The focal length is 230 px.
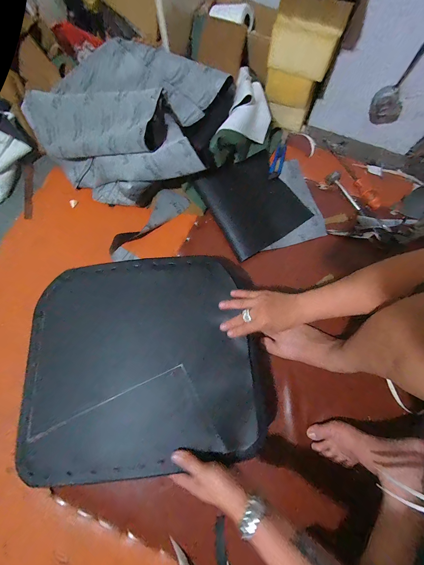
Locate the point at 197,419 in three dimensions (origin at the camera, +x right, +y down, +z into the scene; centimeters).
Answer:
(-2.8, 26.5, 43.4)

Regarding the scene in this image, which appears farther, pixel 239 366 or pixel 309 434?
pixel 309 434

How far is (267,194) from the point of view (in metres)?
0.666

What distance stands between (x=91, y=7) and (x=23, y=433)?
1110mm

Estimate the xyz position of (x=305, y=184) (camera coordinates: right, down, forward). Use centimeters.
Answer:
(27.8, -29.1, 67.1)

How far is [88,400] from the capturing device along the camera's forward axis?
448 millimetres

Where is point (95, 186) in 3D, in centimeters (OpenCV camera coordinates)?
(-33.6, -27.5, 64.7)

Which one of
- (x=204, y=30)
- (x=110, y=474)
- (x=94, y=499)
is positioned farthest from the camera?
(x=204, y=30)

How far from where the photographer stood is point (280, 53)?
1.784 ft

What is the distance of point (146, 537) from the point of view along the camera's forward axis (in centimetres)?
47.4

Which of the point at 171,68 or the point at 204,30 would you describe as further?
the point at 204,30

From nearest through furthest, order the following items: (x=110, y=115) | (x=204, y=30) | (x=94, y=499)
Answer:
(x=94, y=499)
(x=110, y=115)
(x=204, y=30)

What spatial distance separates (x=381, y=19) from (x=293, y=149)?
0.279m

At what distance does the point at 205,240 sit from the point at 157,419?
46.3 cm

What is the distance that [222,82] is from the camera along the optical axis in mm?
567

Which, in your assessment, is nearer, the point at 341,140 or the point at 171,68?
the point at 171,68

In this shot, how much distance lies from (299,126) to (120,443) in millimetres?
930

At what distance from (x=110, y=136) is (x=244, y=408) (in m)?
0.705

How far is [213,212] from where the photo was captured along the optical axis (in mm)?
650

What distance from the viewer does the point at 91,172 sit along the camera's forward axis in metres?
0.630

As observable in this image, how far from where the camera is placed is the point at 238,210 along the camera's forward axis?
0.652 metres

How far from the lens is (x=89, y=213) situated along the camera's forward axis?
0.714 metres

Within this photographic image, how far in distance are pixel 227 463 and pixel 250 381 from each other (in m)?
0.144
